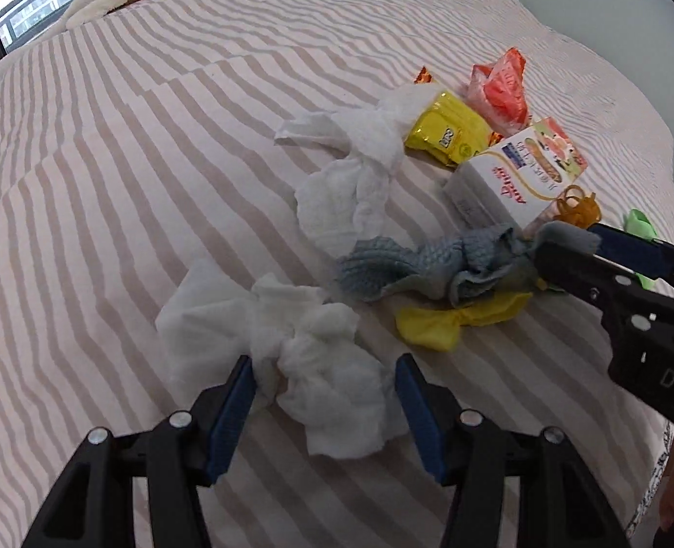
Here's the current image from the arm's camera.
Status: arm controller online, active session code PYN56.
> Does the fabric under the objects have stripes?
Yes, it does.
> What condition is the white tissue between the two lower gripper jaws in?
It is crumpled.
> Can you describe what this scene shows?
Several small items lie on a striped cloth, including crumpled white tissues, a grey-blue cloth, a yellow wrapper, a red crinkled item and a small printed box. Black gripper jaws with blue inner pads reach in from the bottom, and another black mechanical part comes in from the right.
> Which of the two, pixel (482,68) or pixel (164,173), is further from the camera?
Pixel (482,68)
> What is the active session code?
PYN56
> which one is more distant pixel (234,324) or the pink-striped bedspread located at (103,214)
The pink-striped bedspread located at (103,214)
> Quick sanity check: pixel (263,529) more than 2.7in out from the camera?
Yep
